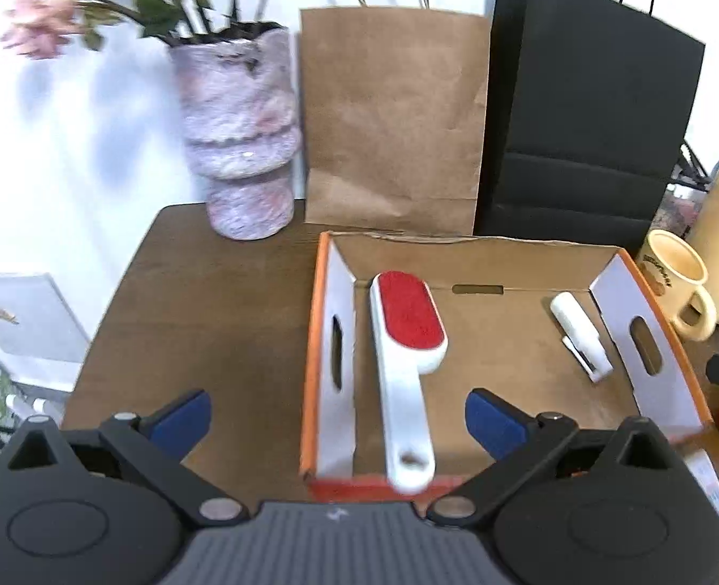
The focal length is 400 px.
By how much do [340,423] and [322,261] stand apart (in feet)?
0.45

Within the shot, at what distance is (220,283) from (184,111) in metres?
0.19

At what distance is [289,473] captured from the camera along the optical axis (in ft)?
0.92

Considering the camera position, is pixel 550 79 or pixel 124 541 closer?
pixel 124 541

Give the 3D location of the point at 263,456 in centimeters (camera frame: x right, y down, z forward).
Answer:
(-7.4, 12.8, 28.8)

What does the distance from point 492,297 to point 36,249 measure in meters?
0.81

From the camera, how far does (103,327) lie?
368 mm

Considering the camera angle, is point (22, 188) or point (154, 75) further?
point (22, 188)

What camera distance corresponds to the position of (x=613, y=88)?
328mm

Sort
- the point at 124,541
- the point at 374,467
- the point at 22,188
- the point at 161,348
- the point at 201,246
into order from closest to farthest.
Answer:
1. the point at 124,541
2. the point at 374,467
3. the point at 161,348
4. the point at 201,246
5. the point at 22,188

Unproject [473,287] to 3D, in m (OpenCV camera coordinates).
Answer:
(0.124, -0.005, 0.421)

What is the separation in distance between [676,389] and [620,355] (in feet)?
0.30

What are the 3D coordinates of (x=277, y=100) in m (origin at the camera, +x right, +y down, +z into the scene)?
(-0.081, -0.194, 0.363)

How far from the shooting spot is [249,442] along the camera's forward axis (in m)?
0.30

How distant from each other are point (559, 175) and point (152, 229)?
1.714 feet

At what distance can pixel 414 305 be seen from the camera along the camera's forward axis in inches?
13.51

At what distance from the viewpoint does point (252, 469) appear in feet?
0.92

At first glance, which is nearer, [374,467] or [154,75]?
[374,467]

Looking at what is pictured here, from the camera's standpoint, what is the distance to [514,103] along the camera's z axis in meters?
0.36

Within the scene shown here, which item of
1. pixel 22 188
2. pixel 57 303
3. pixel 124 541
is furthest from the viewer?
pixel 57 303

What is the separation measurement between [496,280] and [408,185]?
0.491 ft

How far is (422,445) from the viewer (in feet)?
0.72

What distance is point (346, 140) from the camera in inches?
17.23
